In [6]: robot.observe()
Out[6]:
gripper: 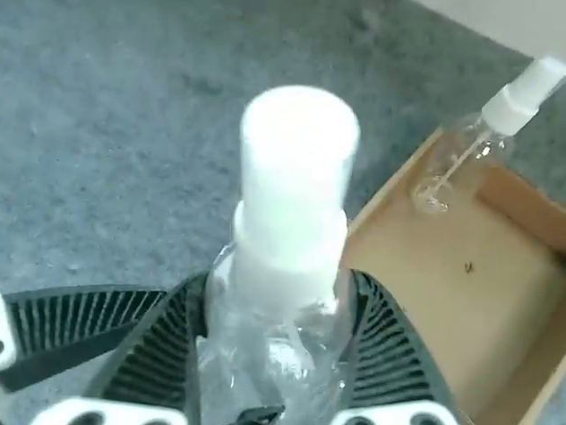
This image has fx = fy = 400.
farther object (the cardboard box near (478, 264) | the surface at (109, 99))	surface at (109, 99)
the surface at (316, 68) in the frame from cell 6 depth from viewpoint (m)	0.37
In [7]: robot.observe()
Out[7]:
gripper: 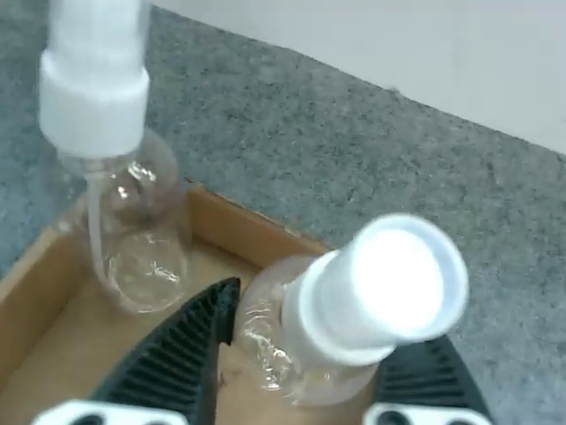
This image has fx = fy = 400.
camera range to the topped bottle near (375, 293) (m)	0.07
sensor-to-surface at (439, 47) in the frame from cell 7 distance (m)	0.25
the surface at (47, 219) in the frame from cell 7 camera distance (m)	0.20
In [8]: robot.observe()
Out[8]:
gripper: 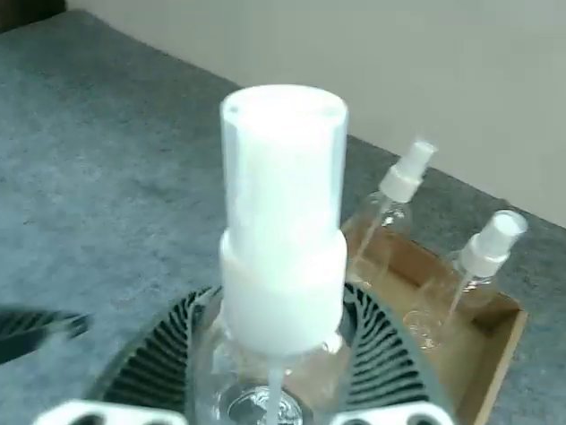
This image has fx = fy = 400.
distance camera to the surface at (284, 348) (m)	0.09
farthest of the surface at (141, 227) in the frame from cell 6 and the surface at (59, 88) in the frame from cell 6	surface at (59, 88) in the frame from cell 6
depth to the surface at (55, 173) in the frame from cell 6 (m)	0.33
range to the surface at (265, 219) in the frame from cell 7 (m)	0.17
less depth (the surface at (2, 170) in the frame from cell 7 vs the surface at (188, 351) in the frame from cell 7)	surface at (188, 351) in the frame from cell 7
